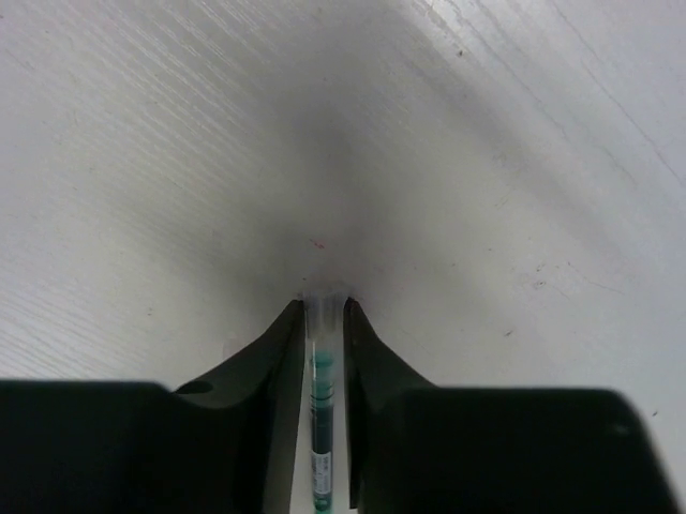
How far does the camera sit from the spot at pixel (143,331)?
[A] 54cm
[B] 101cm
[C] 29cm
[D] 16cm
[D]
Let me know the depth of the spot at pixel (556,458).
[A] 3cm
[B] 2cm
[A]
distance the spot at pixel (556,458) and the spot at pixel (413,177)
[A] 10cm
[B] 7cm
[A]
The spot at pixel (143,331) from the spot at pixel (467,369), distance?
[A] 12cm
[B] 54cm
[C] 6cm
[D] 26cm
[A]
